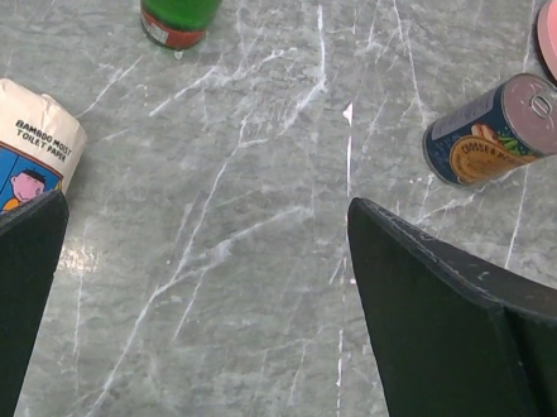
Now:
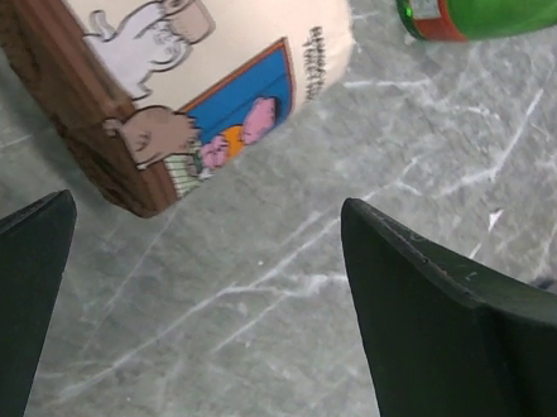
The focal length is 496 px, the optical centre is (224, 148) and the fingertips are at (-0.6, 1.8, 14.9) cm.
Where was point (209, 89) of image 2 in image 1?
out of view
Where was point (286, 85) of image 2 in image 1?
[26, 160]
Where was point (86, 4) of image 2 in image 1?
out of view
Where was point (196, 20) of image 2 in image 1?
out of view
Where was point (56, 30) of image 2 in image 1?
out of view
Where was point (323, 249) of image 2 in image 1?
[212, 223]
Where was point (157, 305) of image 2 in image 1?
[109, 332]
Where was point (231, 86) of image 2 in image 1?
out of view
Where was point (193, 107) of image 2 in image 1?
out of view
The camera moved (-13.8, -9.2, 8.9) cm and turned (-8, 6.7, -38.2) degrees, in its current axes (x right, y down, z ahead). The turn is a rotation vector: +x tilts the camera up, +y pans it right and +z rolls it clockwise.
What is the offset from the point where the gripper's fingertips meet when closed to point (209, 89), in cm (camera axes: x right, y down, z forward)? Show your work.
Match in image 1: out of view, so can't triangulate
Estimated depth: about 16.1 cm
Right of the camera = (x - centre x) * depth / focal length = (209 - 224) * 16.1 / 496 = -0.5 cm
Down from the camera = (y - centre y) * depth / focal length = (89 - 148) * 16.1 / 496 = -1.9 cm
From the fingertips = (right, down, depth) - fingertips = (-0.5, -1.9, 16.1) - (-0.6, 1.8, 14.9) = (0.1, -3.7, 1.2) cm
Between the fingers? no
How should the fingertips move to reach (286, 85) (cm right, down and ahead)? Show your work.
Match in image 1: (26, 160)
Lens distortion: small
With the camera's turn undone = (26, 160) rotated by (8, -6.7, 38.2) degrees = (15, -61)
Shift in x = 15 - 286 = -271 px
Pixels from centre = 15 - 224 = -209 px
Depth = (focal length * move right - pixels from centre * move ahead) / shift = (496 * (-13.8) - (-209) * 8.9) / (-271) = (-6844.8 - (-1860.1)) / (-271) = -4984.7 / (-271) = 18.4 cm
Right of the camera = (x - centre x) * depth / focal length = (286 - 224) * 18.4 / 496 = 2.3 cm
Down from the camera = (y - centre y) * depth / focal length = (85 - 148) * 18.4 / 496 = -2.3 cm
From the fingertips = (right, down, depth) - fingertips = (2.3, -2.3, 18.4) - (-0.6, 1.8, 14.9) = (2.9, -4.1, 3.5) cm
Between the fingers? no
